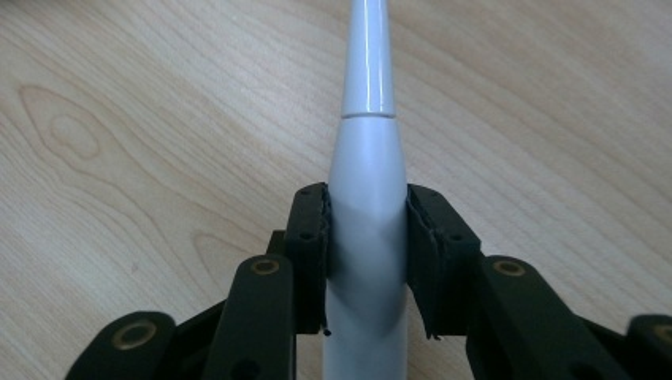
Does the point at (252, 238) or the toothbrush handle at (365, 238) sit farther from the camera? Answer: point at (252, 238)
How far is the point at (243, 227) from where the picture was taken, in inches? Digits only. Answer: 5.2
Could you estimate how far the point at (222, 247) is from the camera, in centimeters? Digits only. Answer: 13.2
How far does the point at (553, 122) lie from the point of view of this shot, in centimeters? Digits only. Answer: 13.0
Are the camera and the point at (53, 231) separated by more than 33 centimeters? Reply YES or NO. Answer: NO.
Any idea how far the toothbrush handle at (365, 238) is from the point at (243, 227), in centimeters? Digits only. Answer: 6.1
